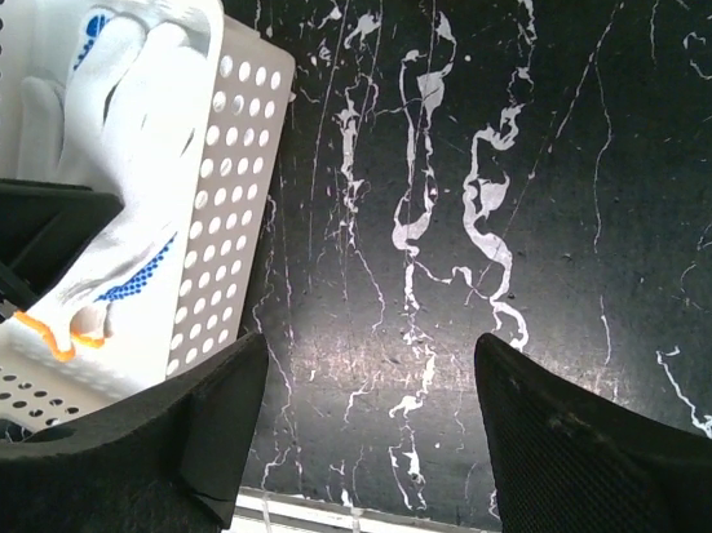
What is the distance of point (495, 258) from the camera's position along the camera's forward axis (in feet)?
0.865

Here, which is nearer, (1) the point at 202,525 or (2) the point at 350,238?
(1) the point at 202,525

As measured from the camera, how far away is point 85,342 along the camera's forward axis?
358mm

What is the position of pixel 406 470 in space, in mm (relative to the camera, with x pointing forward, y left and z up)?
(307, -31, -126)

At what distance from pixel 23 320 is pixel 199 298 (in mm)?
176

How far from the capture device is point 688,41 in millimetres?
217

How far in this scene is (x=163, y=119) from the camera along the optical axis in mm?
297

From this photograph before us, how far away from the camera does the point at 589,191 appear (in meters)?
0.242

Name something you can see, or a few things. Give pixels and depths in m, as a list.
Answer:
- orange-yellow cuff (51, 338): 0.356 m

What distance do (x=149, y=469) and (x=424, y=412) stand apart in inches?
9.42

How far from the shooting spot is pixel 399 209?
10.90 inches

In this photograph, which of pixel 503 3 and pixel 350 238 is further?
pixel 350 238

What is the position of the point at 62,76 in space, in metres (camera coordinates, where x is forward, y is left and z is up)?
(0.328, 0.185, 0.120)

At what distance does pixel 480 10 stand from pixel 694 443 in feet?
0.757

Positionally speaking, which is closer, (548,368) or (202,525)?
(202,525)

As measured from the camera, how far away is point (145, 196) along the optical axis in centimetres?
31.4

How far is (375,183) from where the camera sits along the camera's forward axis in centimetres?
27.9

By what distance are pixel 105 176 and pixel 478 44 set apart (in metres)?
0.235
